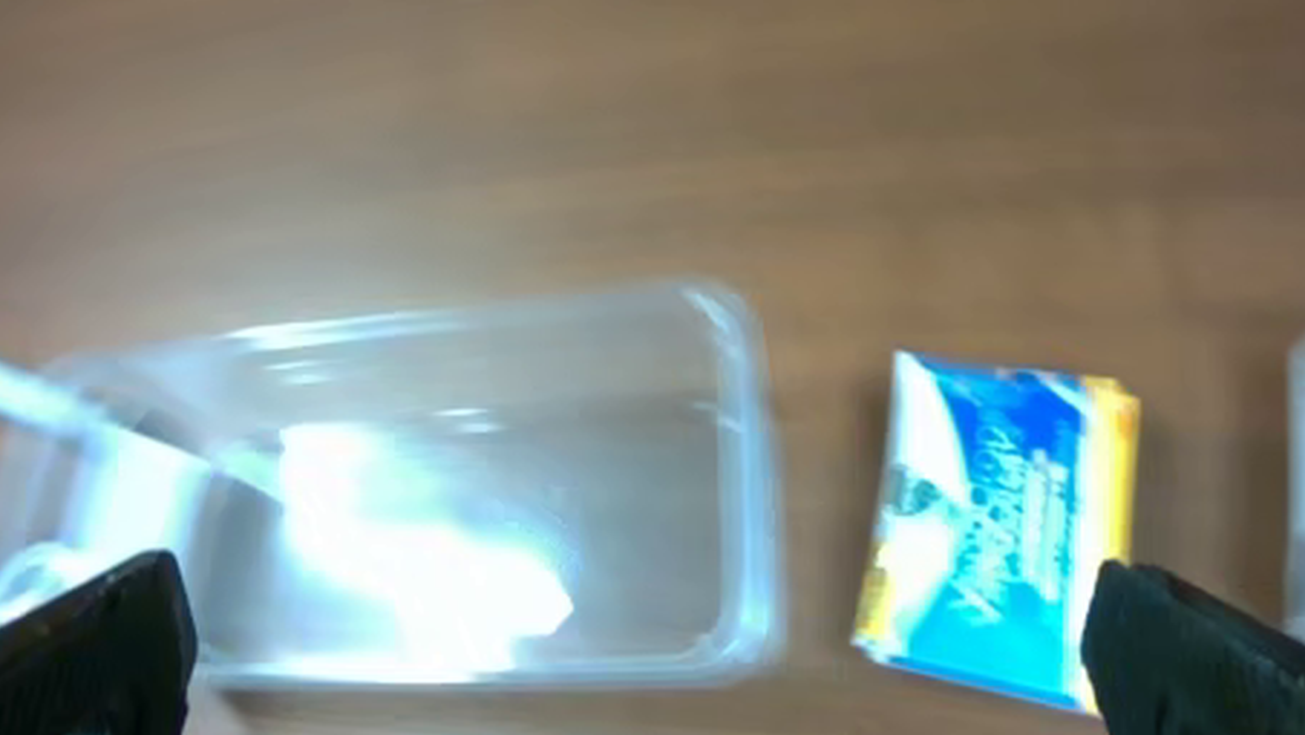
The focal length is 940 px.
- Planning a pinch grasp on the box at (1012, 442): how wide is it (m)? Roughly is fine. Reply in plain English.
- I'd estimate 0.08 meters.
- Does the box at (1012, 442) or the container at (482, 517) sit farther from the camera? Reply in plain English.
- Farther: the container
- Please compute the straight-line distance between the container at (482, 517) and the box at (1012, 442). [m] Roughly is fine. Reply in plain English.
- I'd say 0.23 meters.
